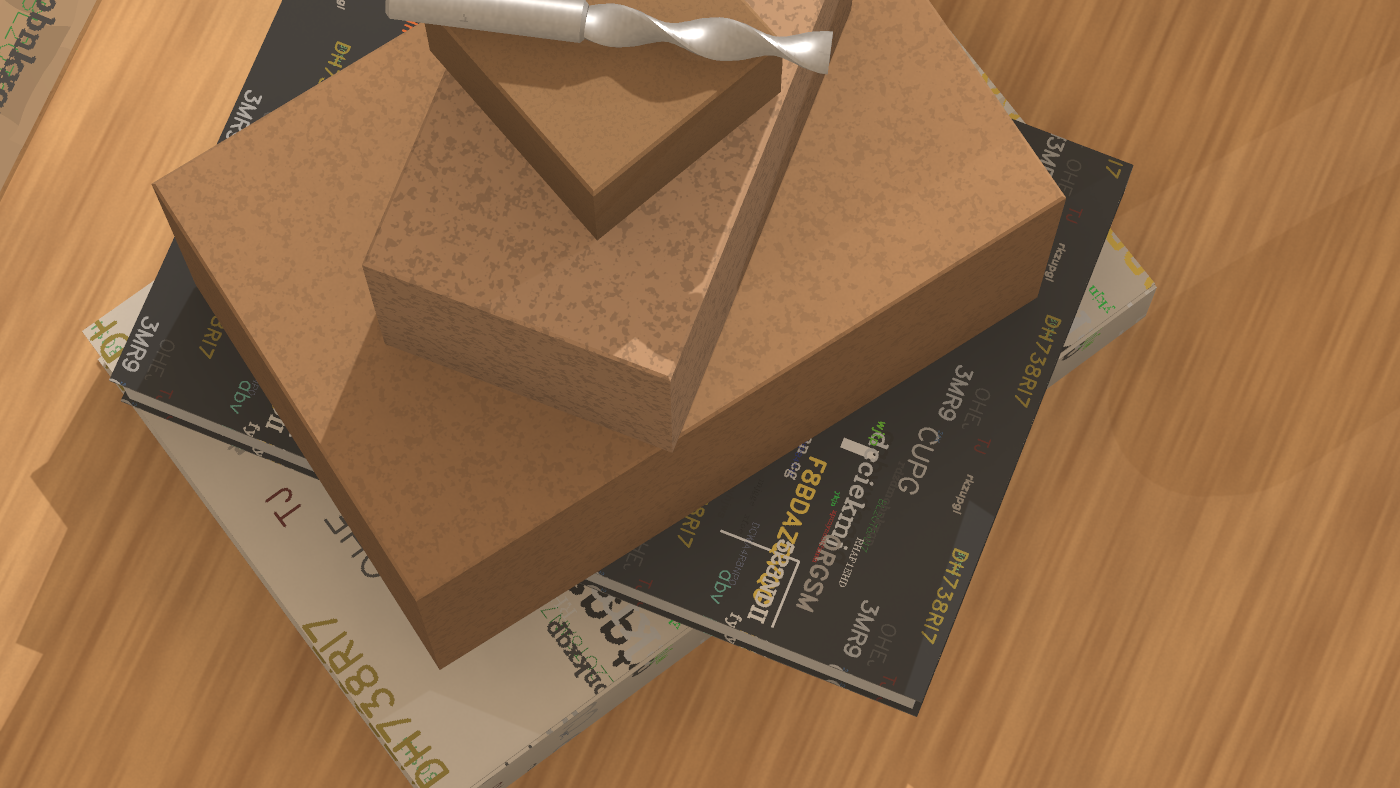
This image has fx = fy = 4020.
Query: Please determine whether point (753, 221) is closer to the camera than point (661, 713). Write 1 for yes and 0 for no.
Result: 1
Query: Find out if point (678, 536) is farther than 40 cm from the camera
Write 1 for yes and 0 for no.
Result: 1
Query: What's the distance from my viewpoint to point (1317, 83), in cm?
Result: About 115.8 cm
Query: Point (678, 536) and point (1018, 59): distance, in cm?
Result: About 18.9 cm
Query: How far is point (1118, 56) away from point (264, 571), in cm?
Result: About 28.9 cm
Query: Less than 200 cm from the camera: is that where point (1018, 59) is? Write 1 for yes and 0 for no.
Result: 1
